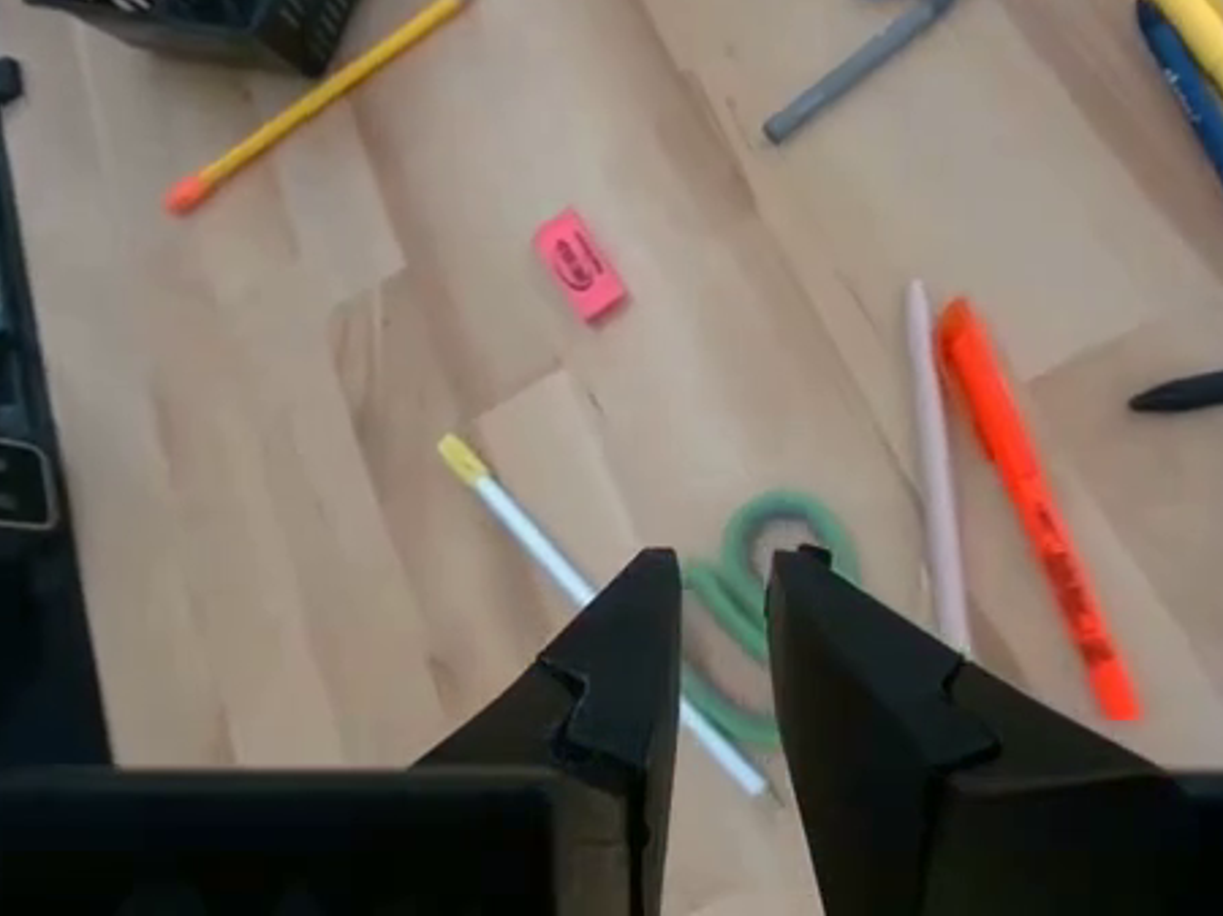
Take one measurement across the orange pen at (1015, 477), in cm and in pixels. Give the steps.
Physical span ≈ 13.6 cm
Endpoints: (946, 311), (1116, 720)
Span in pixels = √((1116 − 946)² + (720 − 311)²) = 443 px
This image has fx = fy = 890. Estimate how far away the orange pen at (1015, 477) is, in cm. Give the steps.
Depth = focal length × physical span ÷ span in pixels = 890 × 13.6 ÷ 443 = 27.3 cm
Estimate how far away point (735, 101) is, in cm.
34.6
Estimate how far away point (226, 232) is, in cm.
41.4
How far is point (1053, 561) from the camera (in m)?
0.267
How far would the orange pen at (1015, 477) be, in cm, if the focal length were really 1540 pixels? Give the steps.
Depth = focal length × physical span ÷ span in pixels = 1540 × 13.6 ÷ 443 = 47.3 cm
